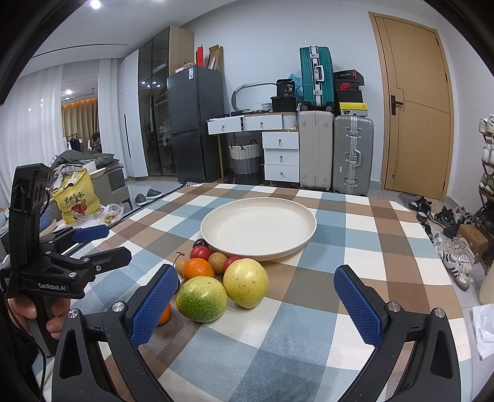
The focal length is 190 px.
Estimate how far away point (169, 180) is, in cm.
279.3
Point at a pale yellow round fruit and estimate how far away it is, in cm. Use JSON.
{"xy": [246, 281], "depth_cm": 19.0}
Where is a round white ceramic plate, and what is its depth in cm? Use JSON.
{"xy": [263, 228], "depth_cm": 37.7}
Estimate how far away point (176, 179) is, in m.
2.743
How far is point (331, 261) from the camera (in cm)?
27.4
